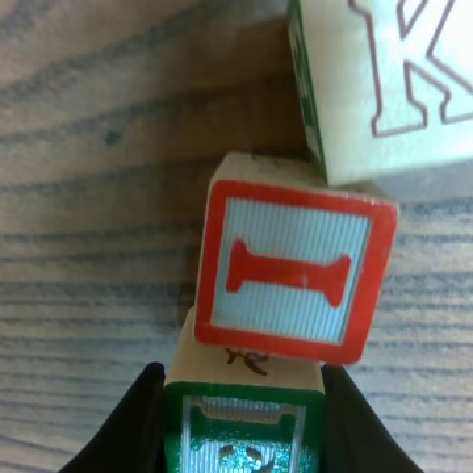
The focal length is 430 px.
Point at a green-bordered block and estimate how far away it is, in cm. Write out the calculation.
Location: (245, 396)
Edges: (164, 390), (323, 390)
Size in the image = 323 - 164 = 159 px
True size ≈ 2.8 cm
Depth = focal length · true size / size in the image = 430 · 2.8 / 159 = 7.6 cm
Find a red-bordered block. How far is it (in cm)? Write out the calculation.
Location: (297, 235)
Edges: (202, 244), (384, 273)
Size in the image = √((384 - 202)² + (273 - 244)²) = 184 px
True size ≈ 2.9 cm
Depth = focal length · true size / size in the image = 430 · 2.9 / 184 = 6.8 cm
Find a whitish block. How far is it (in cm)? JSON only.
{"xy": [414, 67], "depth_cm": 5.8}
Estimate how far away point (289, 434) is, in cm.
7.7
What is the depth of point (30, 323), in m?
0.11
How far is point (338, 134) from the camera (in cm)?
6.2
